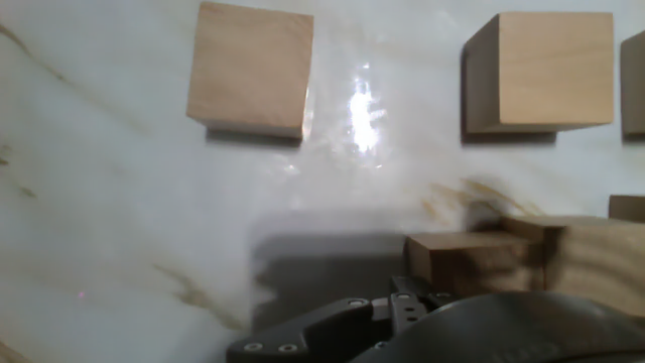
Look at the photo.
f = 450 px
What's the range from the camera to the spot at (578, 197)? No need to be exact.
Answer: The distance between the lens and the spot at (578, 197) is 247 mm.
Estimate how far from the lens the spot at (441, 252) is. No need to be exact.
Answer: In this image, the depth of the spot at (441, 252) is roughly 180 mm.
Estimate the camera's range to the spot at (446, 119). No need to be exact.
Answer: Measured from the camera, the spot at (446, 119) is 245 mm away.
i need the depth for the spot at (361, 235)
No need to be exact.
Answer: The spot at (361, 235) has a depth from the camera of 244 mm.
